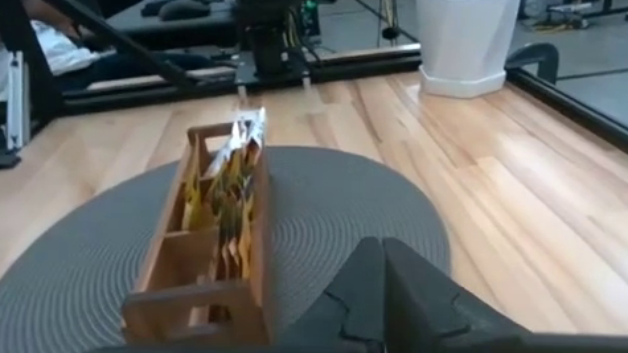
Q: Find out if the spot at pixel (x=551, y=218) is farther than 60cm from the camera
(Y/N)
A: N
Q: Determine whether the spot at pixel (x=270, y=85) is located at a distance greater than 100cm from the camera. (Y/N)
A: N
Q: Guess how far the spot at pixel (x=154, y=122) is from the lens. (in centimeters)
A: Approximately 65.8cm.
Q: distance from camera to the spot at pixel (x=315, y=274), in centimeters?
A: Its depth is about 33.0cm.
